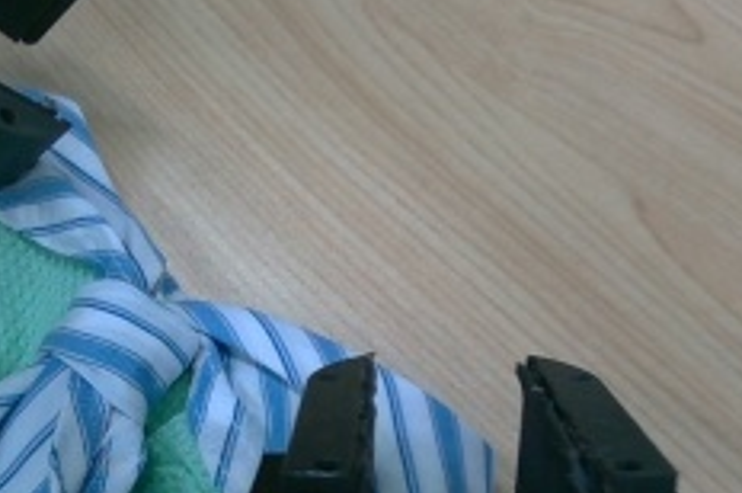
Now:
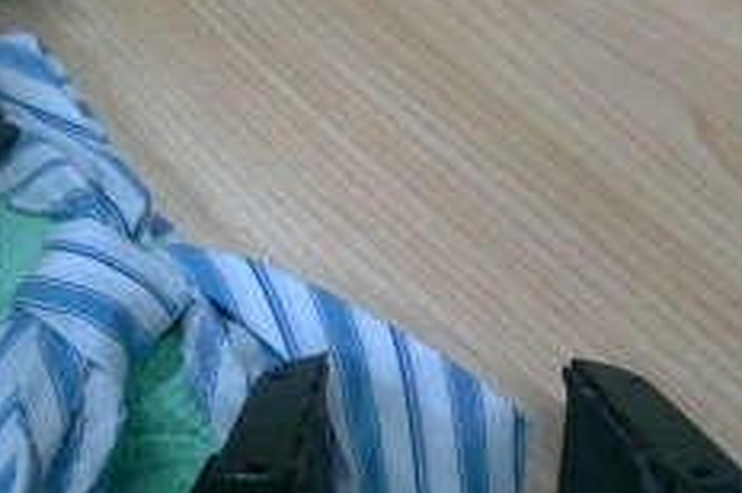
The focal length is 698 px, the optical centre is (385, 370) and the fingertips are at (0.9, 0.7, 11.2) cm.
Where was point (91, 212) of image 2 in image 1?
[122, 274]
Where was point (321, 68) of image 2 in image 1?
[307, 147]
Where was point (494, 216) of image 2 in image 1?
[455, 282]
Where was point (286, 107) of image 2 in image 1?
[274, 180]
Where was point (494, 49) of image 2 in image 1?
[460, 135]
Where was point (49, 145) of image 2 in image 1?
[86, 201]
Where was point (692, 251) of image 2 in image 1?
[629, 317]
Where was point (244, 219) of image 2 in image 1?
[234, 280]
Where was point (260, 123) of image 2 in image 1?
[251, 194]
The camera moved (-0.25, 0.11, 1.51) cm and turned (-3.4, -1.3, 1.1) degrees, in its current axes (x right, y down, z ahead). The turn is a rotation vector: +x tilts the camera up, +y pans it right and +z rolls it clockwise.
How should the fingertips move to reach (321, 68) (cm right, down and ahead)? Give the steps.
Match in image 1: (307, 147)
Lens distortion: small
With the camera's turn undone = (307, 147) rotated by (3.4, 1.3, -1.1) degrees = (317, 102)
Disparity in y = 102 - 68 = 34 px
Pixels from centre = 102 - 370 = -268 px
Depth = (focal length · move down - pixels from centre · move ahead) / disparity = (698 · 0.11 - (-268) · 1.51) / 34 = (76.78 - (-404.68)) / 34 = 481.46 / 34 = 14.2 cm
Right of the camera = (x - centre x) · depth / focal length = (321 - 385) · 14.2 / 698 = -1.3 cm
Down from the camera = (y - centre y) · depth / focal length = (68 - 370) · 14.2 / 698 = -6.1 cm
Offset = (right, down, depth) - fingertips = (-1.3, -6.1, 14.2) - (0.9, 0.7, 11.2) = (-2.2, -6.8, 3.0) cm
Is that point where the fingertips would close? no
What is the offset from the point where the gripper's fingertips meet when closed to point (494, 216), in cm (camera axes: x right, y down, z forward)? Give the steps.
Match in image 1: (455, 282)
Lens distortion: small
With the camera's turn undone = (455, 282) rotated by (3.4, 1.3, -1.1) degrees = (470, 238)
Disparity in x = 470 - 494 = -24 px
Pixels from centre = 470 - 385 = 85 px
Depth = (focal length · move right - pixels from centre · move ahead) / disparity = (698 · (-0.25) - 85 · 1.51) / (-24) = (-174.5 - 128.35) / (-24) = -302.85 / (-24) = 12.6 cm
Right of the camera = (x - centre x) · depth / focal length = (494 - 385) · 12.6 / 698 = 2.0 cm
Down from the camera = (y - centre y) · depth / focal length = (216 - 370) · 12.6 / 698 = -2.8 cm
Offset = (right, down, depth) - fingertips = (2.0, -2.8, 12.6) - (0.9, 0.7, 11.2) = (1.1, -3.5, 1.4) cm
Is that point where the fingertips would close? no
